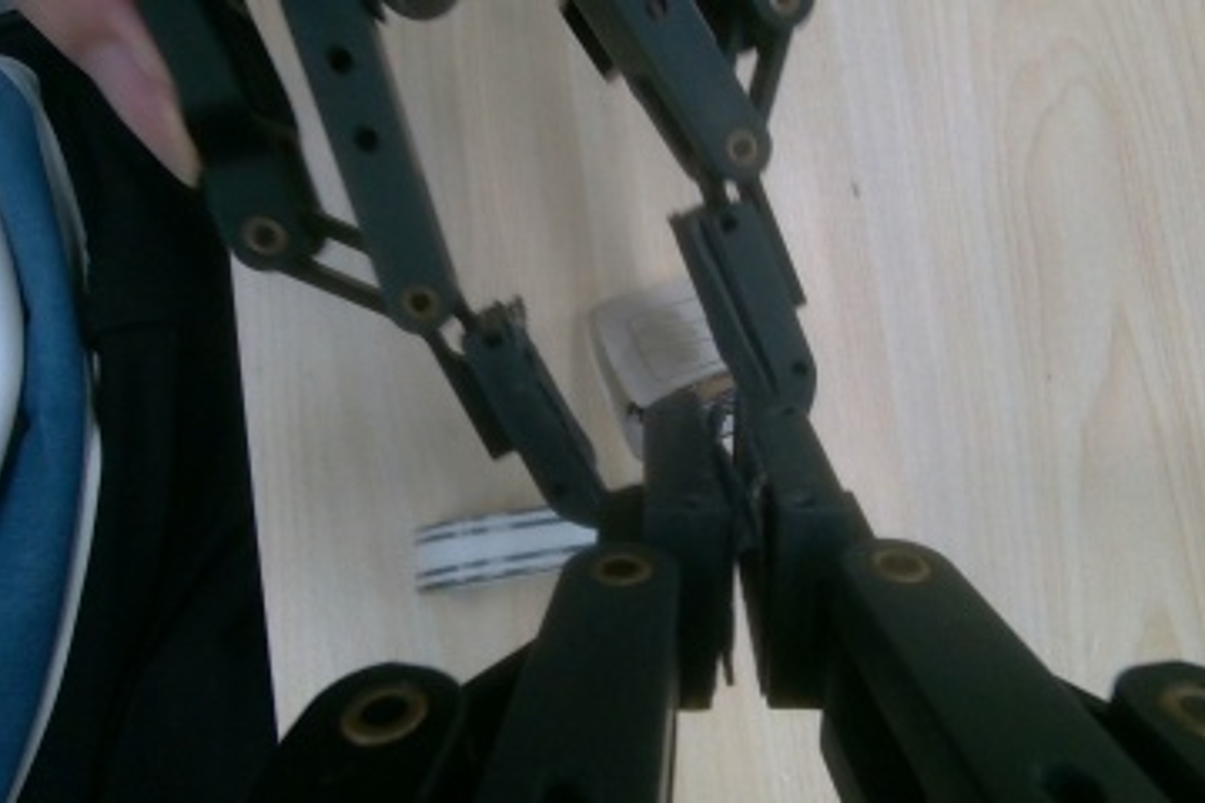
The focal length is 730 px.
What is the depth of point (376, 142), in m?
0.09
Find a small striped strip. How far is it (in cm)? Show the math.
Location: (497, 550)
Edge pixels: (498, 517), (508, 576)
Apparent size = sqrt((508 - 498)^2 + (576 - 517)^2) = 60 px
True size: about 1.7 cm
Depth = focal length * true size / apparent size = 730 * 1.7 / 60 = 20.7 cm
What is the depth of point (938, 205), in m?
0.21
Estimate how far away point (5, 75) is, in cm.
24.0
